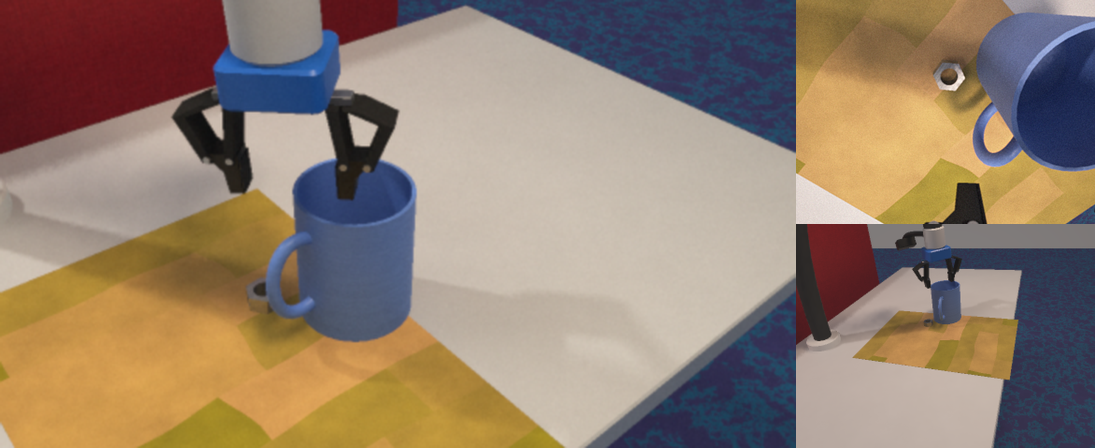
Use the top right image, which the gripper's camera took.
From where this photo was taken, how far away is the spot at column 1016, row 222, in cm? ~31.8cm
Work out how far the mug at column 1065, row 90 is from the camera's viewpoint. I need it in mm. ~215mm
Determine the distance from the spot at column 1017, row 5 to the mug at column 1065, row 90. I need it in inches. ~3.5in
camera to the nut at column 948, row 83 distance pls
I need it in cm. ~22.2cm
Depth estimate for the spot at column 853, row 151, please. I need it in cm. ~25.8cm
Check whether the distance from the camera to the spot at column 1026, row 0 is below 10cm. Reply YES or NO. NO
